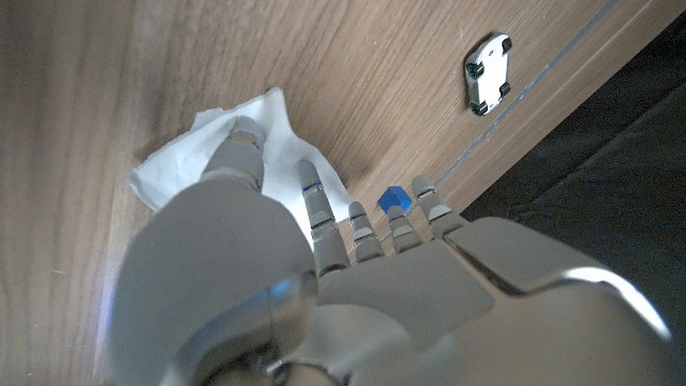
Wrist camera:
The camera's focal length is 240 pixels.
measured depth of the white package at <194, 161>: 115 millimeters
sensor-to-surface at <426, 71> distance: 153 millimeters
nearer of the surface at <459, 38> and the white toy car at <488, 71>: The surface at <459, 38>
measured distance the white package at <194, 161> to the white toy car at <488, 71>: 199 millimeters
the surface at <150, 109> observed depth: 96 millimeters
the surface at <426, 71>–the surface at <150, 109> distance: 150 millimeters
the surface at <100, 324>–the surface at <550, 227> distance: 679 millimeters
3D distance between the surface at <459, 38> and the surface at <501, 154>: 227 millimeters
